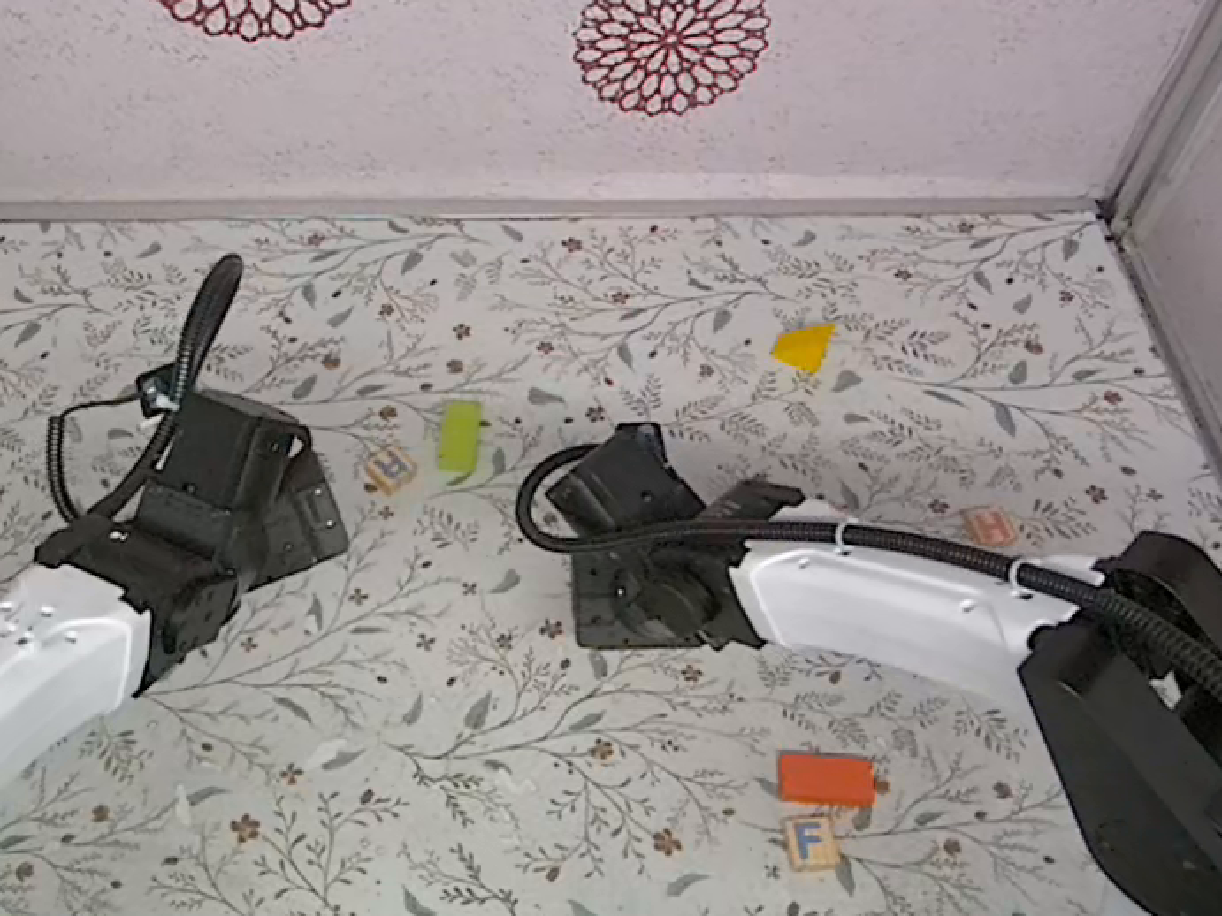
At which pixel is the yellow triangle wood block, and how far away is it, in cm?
(810, 349), 112.1 cm
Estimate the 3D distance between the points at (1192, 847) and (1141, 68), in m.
0.89
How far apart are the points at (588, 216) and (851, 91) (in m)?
0.26
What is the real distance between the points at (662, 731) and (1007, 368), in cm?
46.2
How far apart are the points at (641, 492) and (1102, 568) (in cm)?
26.7
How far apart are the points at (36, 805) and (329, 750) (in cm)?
19.9
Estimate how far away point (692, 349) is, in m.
1.14
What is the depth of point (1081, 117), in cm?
120.7
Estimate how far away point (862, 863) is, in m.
0.86
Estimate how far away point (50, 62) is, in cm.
115.6
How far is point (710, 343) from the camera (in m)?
1.14
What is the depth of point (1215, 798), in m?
0.48
